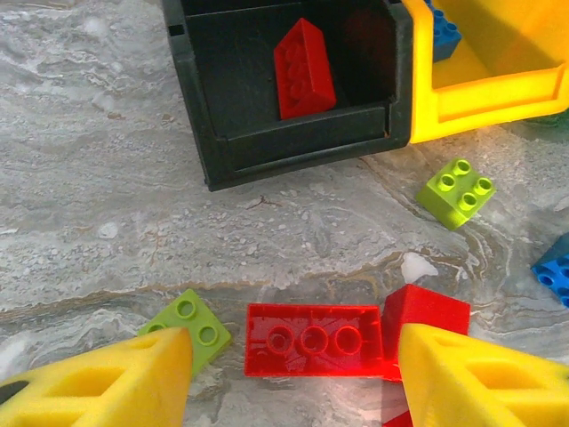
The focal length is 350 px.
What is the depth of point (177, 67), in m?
0.15
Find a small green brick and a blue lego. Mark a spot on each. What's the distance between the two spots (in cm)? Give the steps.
Small green brick: pixel (457, 191), depth ≈ 20.5 cm
Blue lego: pixel (447, 35), depth ≈ 25.8 cm
Gap across the image ≈ 12.2 cm
Depth gap = 25.8 - 20.5 = 5.3 cm
Distance = √(gap across the image² + depth gap²) = √(12.2² + 5.3²) = 13.3 cm
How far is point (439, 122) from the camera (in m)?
0.20
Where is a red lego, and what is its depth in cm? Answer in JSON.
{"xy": [305, 86], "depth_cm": 21.8}
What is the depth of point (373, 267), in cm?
20.2
